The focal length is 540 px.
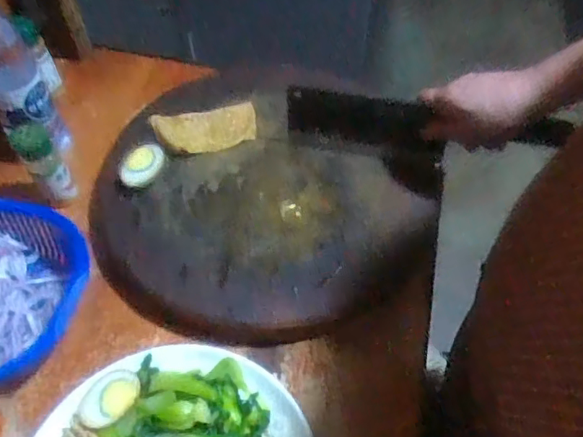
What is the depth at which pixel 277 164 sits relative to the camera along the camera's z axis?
2.051 ft

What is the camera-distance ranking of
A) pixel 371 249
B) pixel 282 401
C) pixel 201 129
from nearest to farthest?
pixel 282 401, pixel 371 249, pixel 201 129

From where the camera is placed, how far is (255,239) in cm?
56.6

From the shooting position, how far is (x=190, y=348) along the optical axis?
50.9 cm

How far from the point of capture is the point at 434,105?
0.54 metres

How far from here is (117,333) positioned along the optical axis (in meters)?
0.55

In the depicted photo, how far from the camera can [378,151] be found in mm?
608

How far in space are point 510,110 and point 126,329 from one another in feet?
1.40

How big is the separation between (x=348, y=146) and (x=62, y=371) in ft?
1.24

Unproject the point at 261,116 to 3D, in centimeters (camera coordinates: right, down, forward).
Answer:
(-3.6, -12.4, 65.7)

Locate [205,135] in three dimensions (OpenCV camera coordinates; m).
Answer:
(-0.099, -0.095, 0.627)

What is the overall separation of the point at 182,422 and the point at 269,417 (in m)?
0.08

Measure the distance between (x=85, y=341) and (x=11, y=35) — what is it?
0.33 meters

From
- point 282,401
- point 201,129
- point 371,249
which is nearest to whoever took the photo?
point 282,401

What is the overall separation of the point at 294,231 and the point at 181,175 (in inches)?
5.57

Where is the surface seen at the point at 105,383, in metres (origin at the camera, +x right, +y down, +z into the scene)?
(-0.163, 0.146, 0.483)

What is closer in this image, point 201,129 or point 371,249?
point 371,249

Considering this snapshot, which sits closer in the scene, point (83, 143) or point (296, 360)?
point (296, 360)

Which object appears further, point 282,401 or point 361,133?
point 361,133

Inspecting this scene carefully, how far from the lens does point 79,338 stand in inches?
21.27

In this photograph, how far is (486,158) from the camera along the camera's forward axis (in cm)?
57.4

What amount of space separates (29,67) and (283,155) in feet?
0.97

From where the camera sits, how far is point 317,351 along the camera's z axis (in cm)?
53.4
